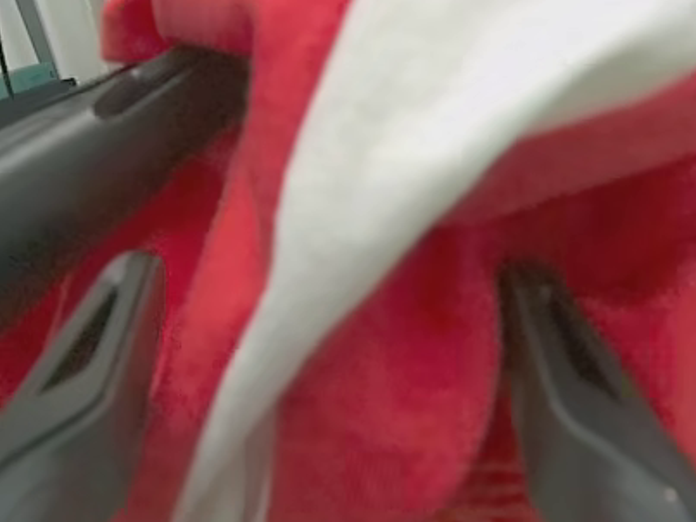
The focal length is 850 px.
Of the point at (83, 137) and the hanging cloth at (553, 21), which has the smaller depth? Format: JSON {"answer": "hanging cloth at (553, 21)"}
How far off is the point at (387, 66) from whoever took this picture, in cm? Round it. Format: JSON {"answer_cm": 7}
